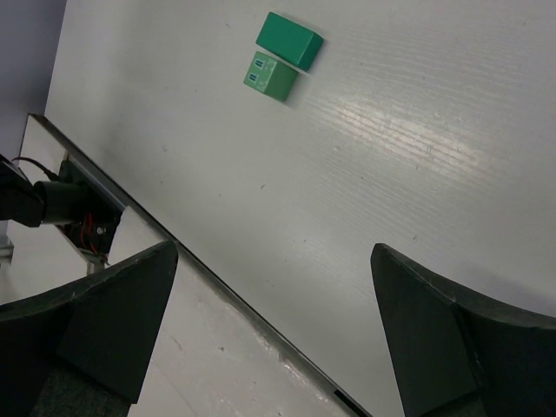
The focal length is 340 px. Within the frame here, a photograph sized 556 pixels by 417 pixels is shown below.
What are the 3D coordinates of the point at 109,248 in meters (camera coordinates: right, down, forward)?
(-0.249, 0.060, 0.477)

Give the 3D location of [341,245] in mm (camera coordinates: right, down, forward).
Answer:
(45, 32, 274)

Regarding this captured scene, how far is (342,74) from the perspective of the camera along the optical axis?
276 mm

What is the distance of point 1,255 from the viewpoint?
2.367ft

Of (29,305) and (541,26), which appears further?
(541,26)

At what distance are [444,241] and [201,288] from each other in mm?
247

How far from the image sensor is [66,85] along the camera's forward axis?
1.935 feet

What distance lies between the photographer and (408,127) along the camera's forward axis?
0.802 ft

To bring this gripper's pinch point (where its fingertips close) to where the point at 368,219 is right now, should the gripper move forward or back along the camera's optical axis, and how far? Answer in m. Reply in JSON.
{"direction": "forward", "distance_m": 0.112}

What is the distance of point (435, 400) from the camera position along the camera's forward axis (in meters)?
0.085

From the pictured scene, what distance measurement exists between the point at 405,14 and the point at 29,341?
0.282 meters

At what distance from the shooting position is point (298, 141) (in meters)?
0.300

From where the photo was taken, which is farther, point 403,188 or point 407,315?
point 403,188

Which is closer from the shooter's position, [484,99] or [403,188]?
[484,99]

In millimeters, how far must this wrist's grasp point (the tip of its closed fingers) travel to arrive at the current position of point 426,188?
139

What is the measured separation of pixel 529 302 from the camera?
0.201 meters

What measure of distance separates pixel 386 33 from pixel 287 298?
23.1 cm

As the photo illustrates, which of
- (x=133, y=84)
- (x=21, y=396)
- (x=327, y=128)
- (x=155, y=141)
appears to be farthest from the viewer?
(x=133, y=84)

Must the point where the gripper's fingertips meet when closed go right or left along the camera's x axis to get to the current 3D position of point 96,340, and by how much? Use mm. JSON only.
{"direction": "left", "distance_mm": 44}

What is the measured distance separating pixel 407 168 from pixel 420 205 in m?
0.028

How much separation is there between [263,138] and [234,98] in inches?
2.35

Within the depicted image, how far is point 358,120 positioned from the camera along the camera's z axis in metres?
0.267

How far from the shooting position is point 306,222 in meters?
0.294

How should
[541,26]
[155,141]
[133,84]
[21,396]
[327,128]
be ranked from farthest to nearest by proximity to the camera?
[133,84]
[155,141]
[327,128]
[541,26]
[21,396]

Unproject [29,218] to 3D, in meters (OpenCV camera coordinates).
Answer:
(-0.335, 0.016, 0.441)

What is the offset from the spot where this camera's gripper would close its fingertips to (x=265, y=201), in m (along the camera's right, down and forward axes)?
(-0.013, -0.023, 0.172)

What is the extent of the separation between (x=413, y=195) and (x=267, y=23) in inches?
7.87
